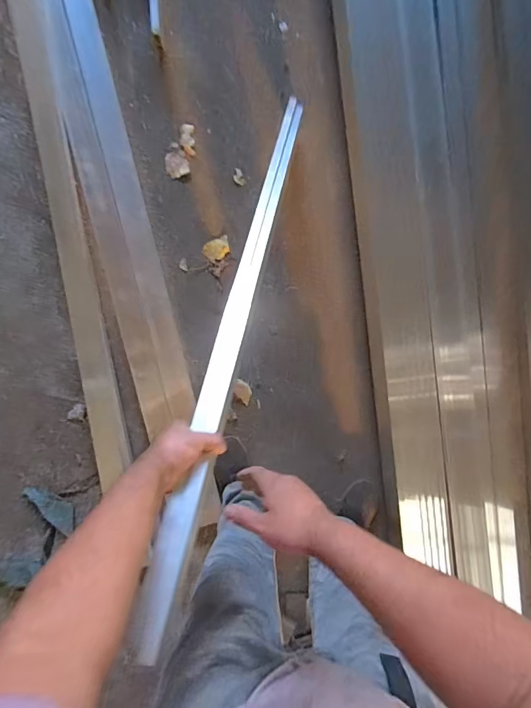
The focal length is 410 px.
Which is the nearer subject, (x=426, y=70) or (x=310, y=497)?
(x=310, y=497)

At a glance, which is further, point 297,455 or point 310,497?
point 297,455

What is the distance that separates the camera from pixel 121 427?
1200mm

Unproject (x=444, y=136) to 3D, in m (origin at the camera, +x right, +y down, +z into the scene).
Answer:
(0.488, -0.593, 1.112)

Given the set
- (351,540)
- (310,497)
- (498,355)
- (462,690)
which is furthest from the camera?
(498,355)

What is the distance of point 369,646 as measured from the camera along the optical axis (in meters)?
0.662

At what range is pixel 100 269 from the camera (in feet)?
3.786

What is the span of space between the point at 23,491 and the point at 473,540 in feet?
4.289

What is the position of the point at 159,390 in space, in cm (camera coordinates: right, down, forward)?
(-31.1, 10.7, 119.1)

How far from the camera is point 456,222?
1.120 meters

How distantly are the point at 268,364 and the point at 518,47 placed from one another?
3.694 ft

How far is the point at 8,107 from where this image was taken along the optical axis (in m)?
1.146

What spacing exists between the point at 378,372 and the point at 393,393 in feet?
0.229

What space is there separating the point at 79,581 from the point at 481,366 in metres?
1.128

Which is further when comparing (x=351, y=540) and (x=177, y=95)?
(x=177, y=95)

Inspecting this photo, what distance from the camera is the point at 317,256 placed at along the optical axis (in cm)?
115.8

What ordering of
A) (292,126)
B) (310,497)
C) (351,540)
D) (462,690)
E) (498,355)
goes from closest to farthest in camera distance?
(462,690) → (351,540) → (310,497) → (292,126) → (498,355)

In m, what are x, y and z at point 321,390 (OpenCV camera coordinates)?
(0.168, 0.109, 1.212)

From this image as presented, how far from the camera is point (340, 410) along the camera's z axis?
120.5cm

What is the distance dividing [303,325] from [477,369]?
0.512 metres

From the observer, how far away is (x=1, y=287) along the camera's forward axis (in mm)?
1187

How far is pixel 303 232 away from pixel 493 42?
2.403ft

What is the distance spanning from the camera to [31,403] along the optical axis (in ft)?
3.913
